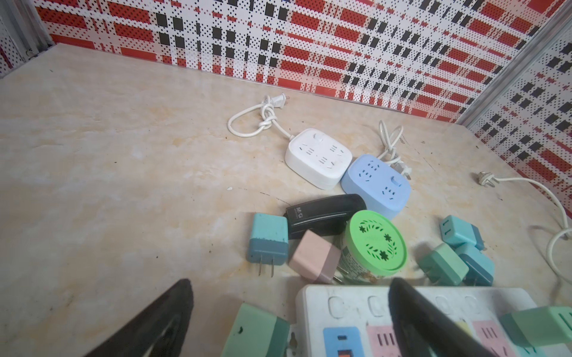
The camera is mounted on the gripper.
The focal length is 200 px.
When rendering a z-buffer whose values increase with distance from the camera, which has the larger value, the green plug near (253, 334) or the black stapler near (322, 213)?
the black stapler
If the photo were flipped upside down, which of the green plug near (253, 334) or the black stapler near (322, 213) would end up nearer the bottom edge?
the black stapler
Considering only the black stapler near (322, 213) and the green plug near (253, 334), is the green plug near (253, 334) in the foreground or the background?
the foreground
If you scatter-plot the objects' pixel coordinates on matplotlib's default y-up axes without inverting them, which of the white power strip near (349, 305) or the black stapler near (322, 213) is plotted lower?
the black stapler
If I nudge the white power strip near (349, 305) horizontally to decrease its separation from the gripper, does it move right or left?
left
